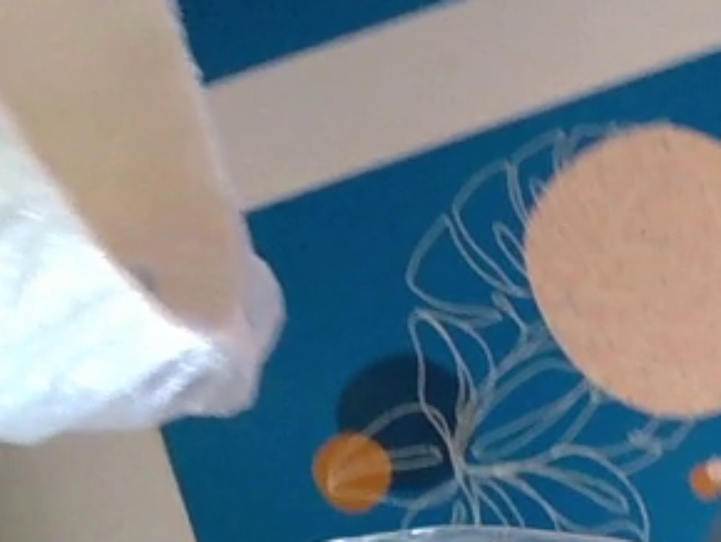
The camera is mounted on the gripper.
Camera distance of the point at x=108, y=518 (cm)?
77.3
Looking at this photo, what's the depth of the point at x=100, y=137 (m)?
0.357
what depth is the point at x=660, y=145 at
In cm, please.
79.1
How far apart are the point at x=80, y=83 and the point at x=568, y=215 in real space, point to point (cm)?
50.3
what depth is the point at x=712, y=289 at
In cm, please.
76.9
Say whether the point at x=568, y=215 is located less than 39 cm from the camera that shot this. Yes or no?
No
